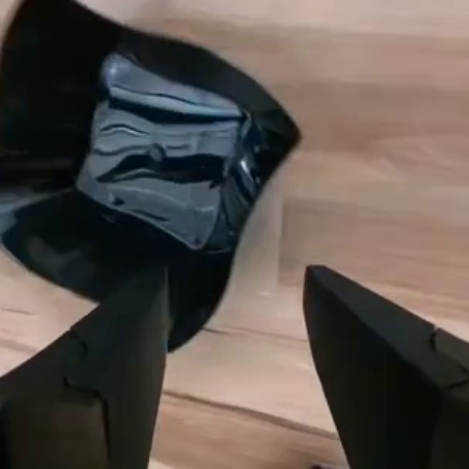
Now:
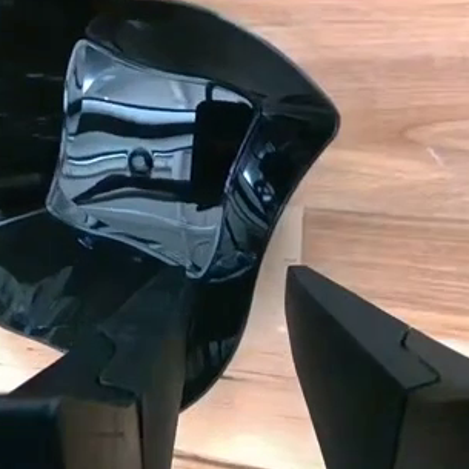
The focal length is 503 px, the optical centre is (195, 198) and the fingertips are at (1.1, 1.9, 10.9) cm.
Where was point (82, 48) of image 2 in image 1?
[111, 58]
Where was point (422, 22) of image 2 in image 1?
[380, 57]
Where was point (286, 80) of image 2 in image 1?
[264, 101]
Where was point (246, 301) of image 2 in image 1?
[228, 268]
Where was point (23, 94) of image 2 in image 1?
[66, 97]
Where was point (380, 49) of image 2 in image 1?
[347, 76]
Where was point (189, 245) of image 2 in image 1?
[193, 223]
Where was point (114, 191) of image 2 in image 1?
[132, 172]
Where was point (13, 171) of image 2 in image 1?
[53, 155]
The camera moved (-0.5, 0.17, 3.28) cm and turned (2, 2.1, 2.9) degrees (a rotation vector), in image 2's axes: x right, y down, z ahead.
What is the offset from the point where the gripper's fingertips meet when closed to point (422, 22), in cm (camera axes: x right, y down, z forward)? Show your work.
Match in image 1: (380, 57)
Lens distortion: small
With the camera's turn undone = (380, 57) rotated by (-2, -2.1, -2.9) degrees = (351, 69)
Disparity in x = 351 − 422 = -71 px
Pixels from centre = 351 − 195 = 156 px
Depth = (focal length × move right − pixels from centre × move ahead) / disparity = (503 × (-0.5) − 156 × 3.28) / (-71) = (-251.5 − 511.68) / (-71) = -763.18 / (-71) = 10.7 cm
Right of the camera = (x − centre x) × depth / focal length = (422 − 195) × 10.7 / 503 = 4.8 cm
Down from the camera = (y − centre y) × depth / focal length = (22 − 198) × 10.7 / 503 = -3.7 cm
From the fingertips = (right, down, depth) − fingertips = (4.8, -3.7, 10.7) − (1.1, 1.9, 10.9) = (3.7, -5.6, -0.2) cm
Between the fingers? no
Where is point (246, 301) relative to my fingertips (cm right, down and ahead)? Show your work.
Match in image 1: (228, 268)
Lens distortion: small
With the camera's turn undone = (228, 268) rotated by (-2, -2.1, -2.9) degrees = (214, 285)
Disparity in x = 214 − 246 = -32 px
Pixels from centre = 214 − 195 = 19 px
Depth = (focal length × move right − pixels from centre × move ahead) / disparity = (503 × (-0.5) − 19 × 3.28) / (-32) = (-251.5 − 62.32) / (-32) = -313.82 / (-32) = 9.8 cm
Right of the camera = (x − centre x) × depth / focal length = (246 − 195) × 9.8 / 503 = 1.0 cm
Down from the camera = (y − centre y) × depth / focal length = (301 − 198) × 9.8 / 503 = 2.0 cm
From the fingertips = (right, down, depth) − fingertips = (1.0, 2.0, 9.8) − (1.1, 1.9, 10.9) = (-0.1, 0.1, -1.1) cm
Between the fingers? yes
